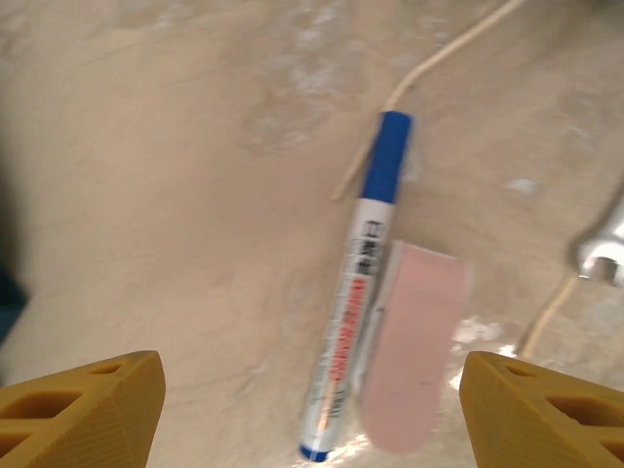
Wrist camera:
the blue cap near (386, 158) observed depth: 5.7 inches.
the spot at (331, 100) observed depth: 6.3 inches.
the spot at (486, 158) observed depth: 6.0 inches.
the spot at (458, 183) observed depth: 6.1 inches.
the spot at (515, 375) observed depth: 3.1 inches.
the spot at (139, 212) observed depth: 6.6 inches.
